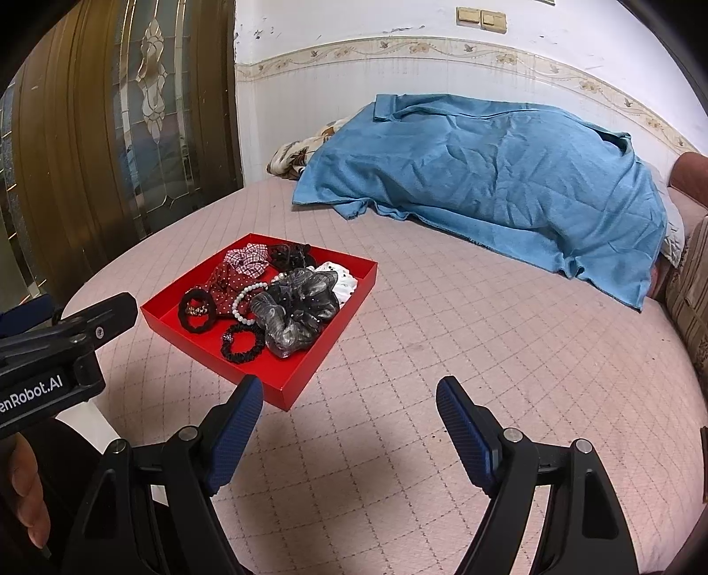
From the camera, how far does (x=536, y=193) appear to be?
1.470 ft

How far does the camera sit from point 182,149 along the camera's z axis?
82.3 cm

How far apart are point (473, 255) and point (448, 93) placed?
0.641 meters

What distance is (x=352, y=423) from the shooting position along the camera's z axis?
0.732ft

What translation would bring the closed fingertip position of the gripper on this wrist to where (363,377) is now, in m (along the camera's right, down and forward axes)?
(0.013, 0.036, 0.138)

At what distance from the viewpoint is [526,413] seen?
0.735 ft

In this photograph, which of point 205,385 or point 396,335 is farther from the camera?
point 396,335

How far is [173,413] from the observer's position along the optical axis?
0.213m

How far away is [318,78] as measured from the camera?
0.796 m

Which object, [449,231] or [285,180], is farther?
[285,180]

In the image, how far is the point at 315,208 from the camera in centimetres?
64.1

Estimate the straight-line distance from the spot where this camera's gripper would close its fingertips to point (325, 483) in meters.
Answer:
0.115

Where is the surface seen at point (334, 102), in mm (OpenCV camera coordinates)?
(-59, -792, 843)

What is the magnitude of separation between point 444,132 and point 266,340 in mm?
684

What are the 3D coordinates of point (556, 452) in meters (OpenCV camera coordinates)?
(0.066, 0.047, 0.058)

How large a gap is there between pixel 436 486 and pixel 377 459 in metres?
0.055

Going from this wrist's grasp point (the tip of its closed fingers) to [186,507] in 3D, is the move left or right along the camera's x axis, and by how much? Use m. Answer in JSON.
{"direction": "left", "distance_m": 0.039}

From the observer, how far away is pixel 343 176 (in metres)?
0.638

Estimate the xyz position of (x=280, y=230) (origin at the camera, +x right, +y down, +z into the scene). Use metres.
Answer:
(-0.144, -0.158, 0.545)

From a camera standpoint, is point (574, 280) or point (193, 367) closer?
point (193, 367)

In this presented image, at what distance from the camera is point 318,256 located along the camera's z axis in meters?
0.408

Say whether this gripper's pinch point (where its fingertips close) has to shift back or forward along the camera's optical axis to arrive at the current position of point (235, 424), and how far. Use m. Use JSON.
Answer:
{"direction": "back", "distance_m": 0.050}

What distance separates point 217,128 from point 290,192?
2.152ft

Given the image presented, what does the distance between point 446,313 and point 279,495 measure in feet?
0.960

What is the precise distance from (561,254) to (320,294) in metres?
0.569

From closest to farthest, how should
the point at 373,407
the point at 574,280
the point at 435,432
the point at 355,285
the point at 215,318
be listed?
1. the point at 435,432
2. the point at 373,407
3. the point at 215,318
4. the point at 355,285
5. the point at 574,280

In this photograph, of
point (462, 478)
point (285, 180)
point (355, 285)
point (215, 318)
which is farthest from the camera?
point (285, 180)
